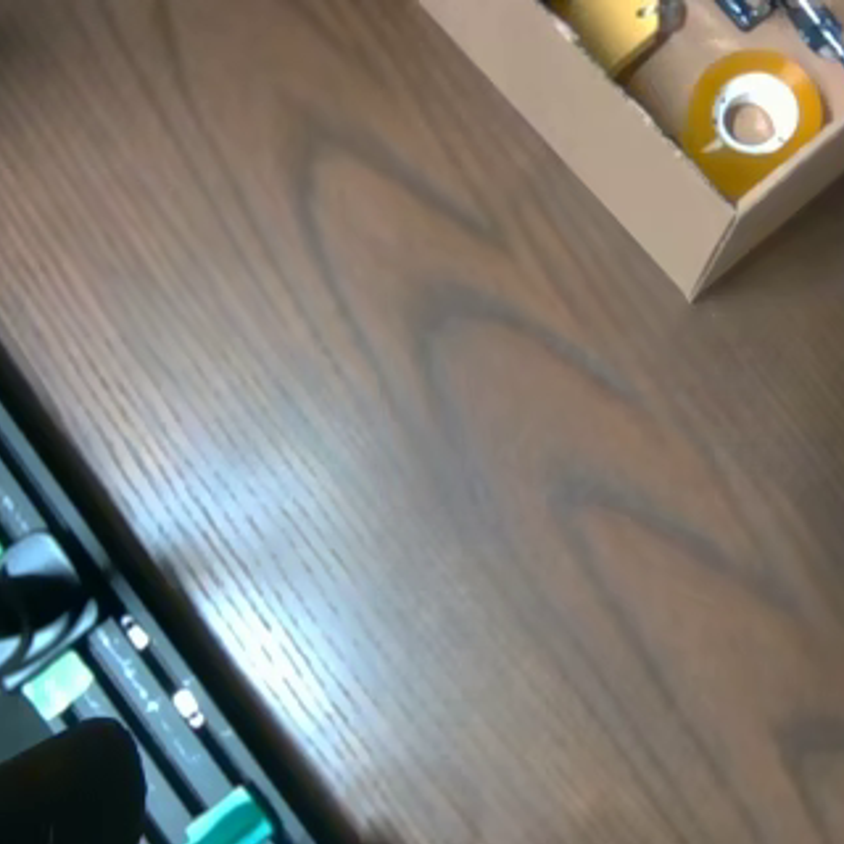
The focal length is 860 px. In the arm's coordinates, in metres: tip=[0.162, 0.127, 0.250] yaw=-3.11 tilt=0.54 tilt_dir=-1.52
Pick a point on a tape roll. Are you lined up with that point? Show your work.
Tape roll: at (760, 114)
Going straight down, the gripper lands at: (547, 623)
Gap right in the picture ~ 0.089 m
Gap up in the picture ~ 0.212 m
Picture right, in the arm's axes = (cos(yaw), sin(yaw)) = (cos(-3.11), sin(-3.11)) = (-1.000, -0.032)
Picture up, in the arm's axes = (-sin(yaw), cos(yaw)) = (0.032, -1.000)
Move = gap right * picture right + gap up * picture up = 0.089 * (-1.000, -0.032) + 0.212 * (0.032, -1.000) = (-0.082, -0.215) m
New position = tip + move = (0.162, 0.127) + (-0.082, -0.215) = (0.080, -0.088) m
Distance to move = sqrt((-0.082)**2 + (-0.215)**2) = 0.230 m
Lined up (within 0.02 m)? 0.230 >= 0.02, so no
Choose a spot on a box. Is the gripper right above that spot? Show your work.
Box: at (607, 122)
Going straight down, the gripper lands at: (547, 623)
Gap right in the picture ~ 0.021 m
Gap up in the picture ~ 0.174 m
Picture right, in the arm's axes = (cos(yaw), sin(yaw)) = (cos(-3.11), sin(-3.11)) = (-1.000, -0.032)
Picture up, in the arm's axes = (-sin(yaw), cos(yaw)) = (0.032, -1.000)
Move = gap right * picture right + gap up * picture up = 0.021 * (-1.000, -0.032) + 0.174 * (0.032, -1.000) = (-0.015, -0.175) m
New position = tip + move = (0.162, 0.127) + (-0.015, -0.175) = (0.147, -0.048) m
Distance to move = sqrt((-0.015)**2 + (-0.175)**2) = 0.176 m
Lined up (within 0.02 m)? 0.176 >= 0.02, so no
